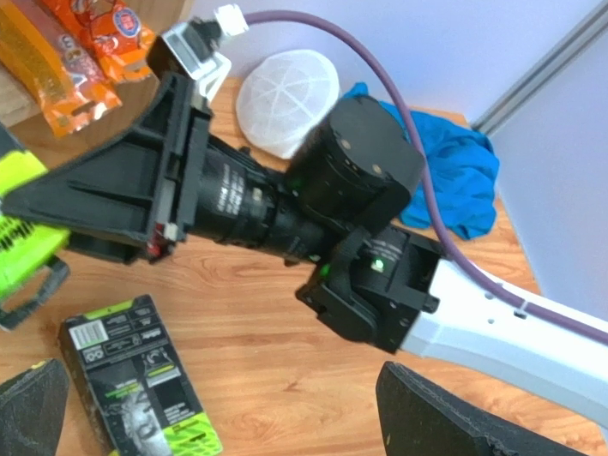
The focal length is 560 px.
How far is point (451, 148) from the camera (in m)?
0.90
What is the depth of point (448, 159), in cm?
88.7
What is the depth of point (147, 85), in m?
0.57
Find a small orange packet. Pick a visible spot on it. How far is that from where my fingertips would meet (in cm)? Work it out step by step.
Where the fingertips would meet: at (222, 373), depth ≈ 14.9 cm
Small orange packet: at (21, 32), depth ≈ 43.4 cm
Ahead = object depth - fingertip depth = 43.4 - 14.9 = 28.5 cm
Right of the fingertips ≈ -15.9 cm
Down from the fingertips ≈ -23.1 cm
Distance = √(ahead² + right² + down²) = √(28.5² + (-15.9)² + (-23.1)²) = 40.0 cm
